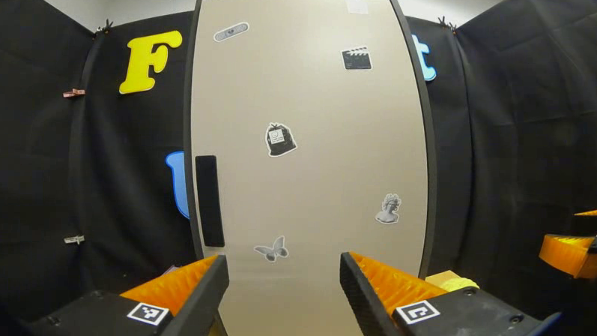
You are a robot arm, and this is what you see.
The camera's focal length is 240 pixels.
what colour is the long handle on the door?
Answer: black
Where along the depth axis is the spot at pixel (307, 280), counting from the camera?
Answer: 34.9 cm.
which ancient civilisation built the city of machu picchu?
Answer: the inca built machu picchu in the 15th century.
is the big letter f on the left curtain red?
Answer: no, the letter f is yellow.
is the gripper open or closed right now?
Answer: it's open
